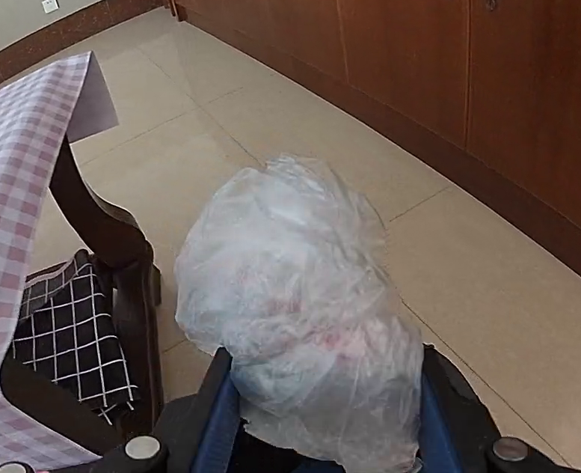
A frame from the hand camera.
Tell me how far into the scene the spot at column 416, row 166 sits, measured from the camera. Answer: 97.6 cm
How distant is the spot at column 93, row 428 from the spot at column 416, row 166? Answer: 82.6 cm
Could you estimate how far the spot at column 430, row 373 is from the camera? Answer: 9.6 cm
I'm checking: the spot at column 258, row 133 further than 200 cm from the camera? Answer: no
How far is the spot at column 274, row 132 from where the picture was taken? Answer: 118.0 cm
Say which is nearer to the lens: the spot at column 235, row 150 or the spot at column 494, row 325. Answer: the spot at column 494, row 325
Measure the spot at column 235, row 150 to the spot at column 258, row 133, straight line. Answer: 8.6 cm
